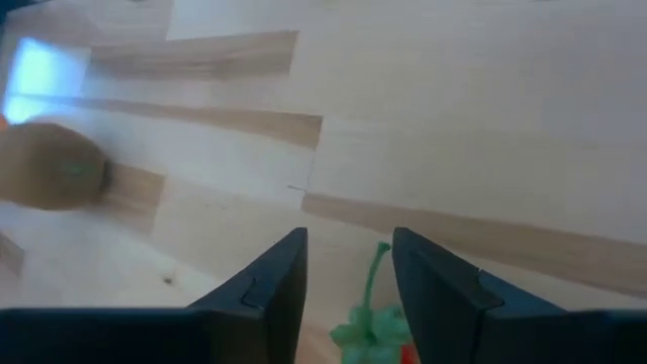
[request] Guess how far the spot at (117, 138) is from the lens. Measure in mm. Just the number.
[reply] 229
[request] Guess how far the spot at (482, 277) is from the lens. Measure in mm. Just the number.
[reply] 70
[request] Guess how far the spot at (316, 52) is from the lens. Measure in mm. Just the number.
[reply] 155
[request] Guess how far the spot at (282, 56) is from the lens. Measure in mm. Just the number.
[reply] 165
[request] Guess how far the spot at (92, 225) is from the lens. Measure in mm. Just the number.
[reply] 228
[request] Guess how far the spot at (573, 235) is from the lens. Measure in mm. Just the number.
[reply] 97
